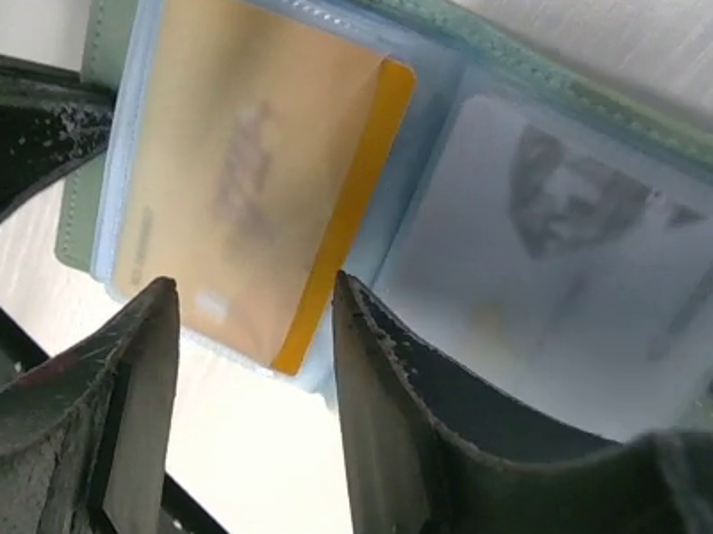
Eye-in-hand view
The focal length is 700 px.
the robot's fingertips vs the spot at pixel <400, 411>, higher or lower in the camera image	higher
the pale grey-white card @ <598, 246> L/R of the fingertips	right
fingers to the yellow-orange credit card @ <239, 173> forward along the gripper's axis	1 inch
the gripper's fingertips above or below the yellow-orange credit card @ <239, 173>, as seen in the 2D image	below
